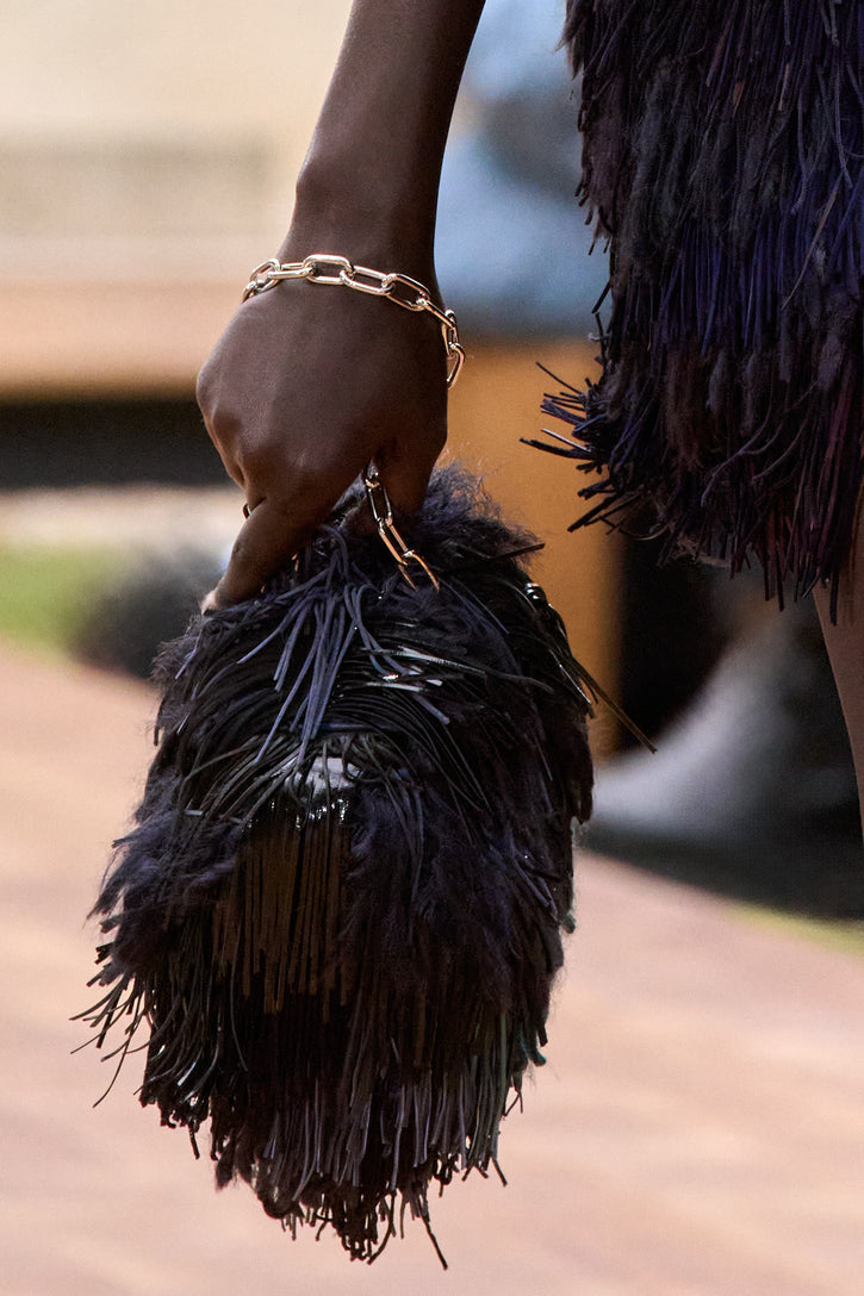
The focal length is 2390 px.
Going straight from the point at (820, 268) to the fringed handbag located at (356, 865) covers 26.4 cm.
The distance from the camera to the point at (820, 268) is 78.3 cm.
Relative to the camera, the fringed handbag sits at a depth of 85.5 cm.
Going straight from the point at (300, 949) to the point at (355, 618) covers 12.4 cm.
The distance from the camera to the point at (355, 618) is 88.6 cm.
